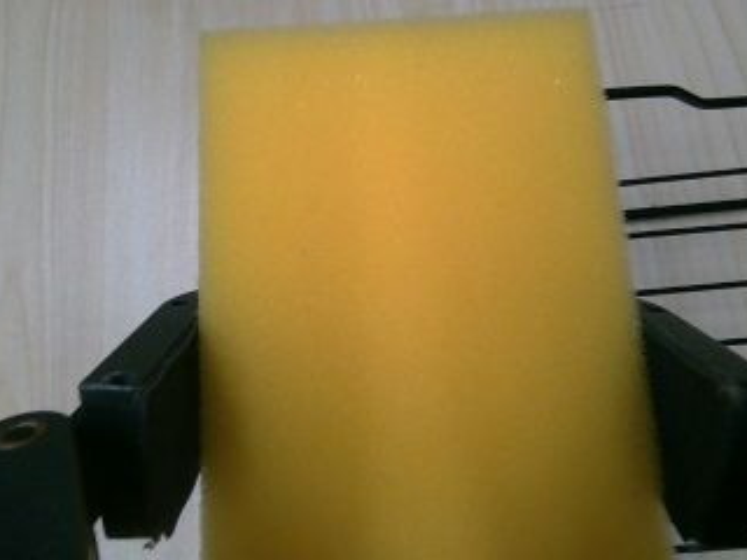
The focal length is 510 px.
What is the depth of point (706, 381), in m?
0.07
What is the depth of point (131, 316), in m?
0.19
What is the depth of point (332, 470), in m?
0.07
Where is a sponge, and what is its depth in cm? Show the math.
Position in the image: (412, 281)
Edges: (199, 293), (628, 285)
Size in pixels = √((628 − 199)² + (293 − 285)²) = 429 px
Real size ≈ 6.5 cm
Depth = focal length × real size / size in pixels = 510 × 6.5 / 429 = 7.7 cm
